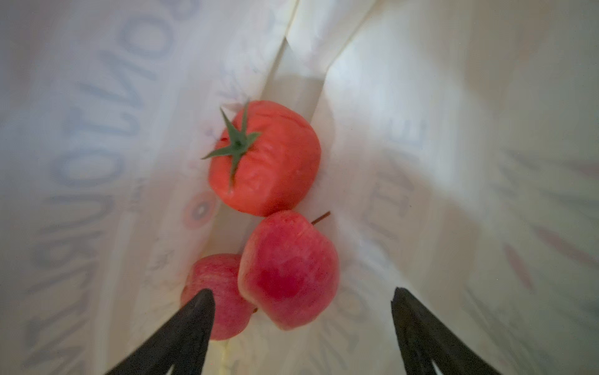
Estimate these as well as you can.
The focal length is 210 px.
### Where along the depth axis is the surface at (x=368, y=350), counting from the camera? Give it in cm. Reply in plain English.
The surface at (x=368, y=350) appears at a camera distance of 13.4 cm.

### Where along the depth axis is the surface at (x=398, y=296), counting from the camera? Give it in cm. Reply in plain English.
The surface at (x=398, y=296) appears at a camera distance of 8.9 cm.

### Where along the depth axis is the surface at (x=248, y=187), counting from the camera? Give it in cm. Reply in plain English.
The surface at (x=248, y=187) appears at a camera distance of 13.0 cm.

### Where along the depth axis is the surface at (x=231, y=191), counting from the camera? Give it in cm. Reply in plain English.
The surface at (x=231, y=191) appears at a camera distance of 13.2 cm.

